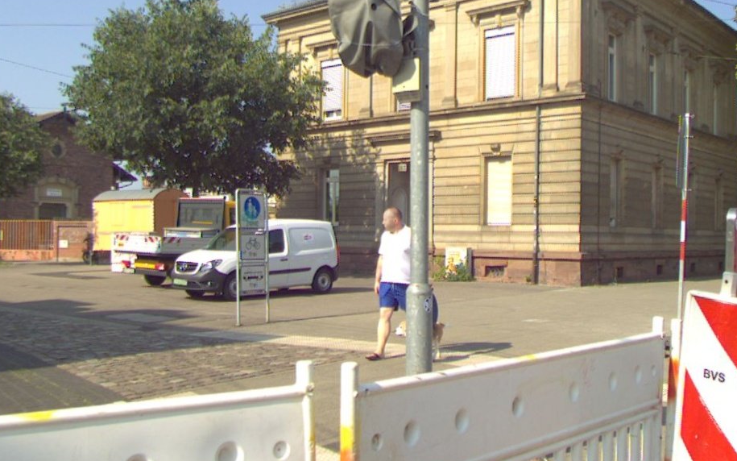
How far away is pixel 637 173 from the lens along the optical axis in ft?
85.9

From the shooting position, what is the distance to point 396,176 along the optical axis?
2836 cm

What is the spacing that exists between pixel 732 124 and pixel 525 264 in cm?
1556

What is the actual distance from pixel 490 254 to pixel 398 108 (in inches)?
238

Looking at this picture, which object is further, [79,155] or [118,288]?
[79,155]

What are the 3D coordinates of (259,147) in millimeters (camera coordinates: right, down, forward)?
(-3328, -2447, 24486)

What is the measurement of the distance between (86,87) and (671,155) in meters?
19.6

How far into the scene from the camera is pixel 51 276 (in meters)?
23.8

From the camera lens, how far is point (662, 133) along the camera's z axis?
90.4ft

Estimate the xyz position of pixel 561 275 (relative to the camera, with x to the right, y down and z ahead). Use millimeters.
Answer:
(5669, 1270, 23604)

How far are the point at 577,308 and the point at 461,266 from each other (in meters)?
9.73

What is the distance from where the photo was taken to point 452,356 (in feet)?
30.0

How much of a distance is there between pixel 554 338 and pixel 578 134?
13.5 meters

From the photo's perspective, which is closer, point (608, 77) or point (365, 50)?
point (365, 50)

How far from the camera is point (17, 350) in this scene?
31.7 feet

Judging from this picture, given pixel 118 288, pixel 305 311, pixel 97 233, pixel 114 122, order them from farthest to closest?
pixel 97 233, pixel 114 122, pixel 118 288, pixel 305 311

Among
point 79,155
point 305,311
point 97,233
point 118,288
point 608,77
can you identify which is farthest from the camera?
point 79,155

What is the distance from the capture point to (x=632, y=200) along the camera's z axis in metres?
25.9

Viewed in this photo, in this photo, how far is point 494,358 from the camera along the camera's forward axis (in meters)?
9.20

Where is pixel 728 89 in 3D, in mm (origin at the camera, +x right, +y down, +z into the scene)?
(15159, -5691, 33907)

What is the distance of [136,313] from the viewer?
14869mm

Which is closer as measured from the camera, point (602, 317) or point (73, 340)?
point (73, 340)

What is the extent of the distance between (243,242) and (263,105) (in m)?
13.1
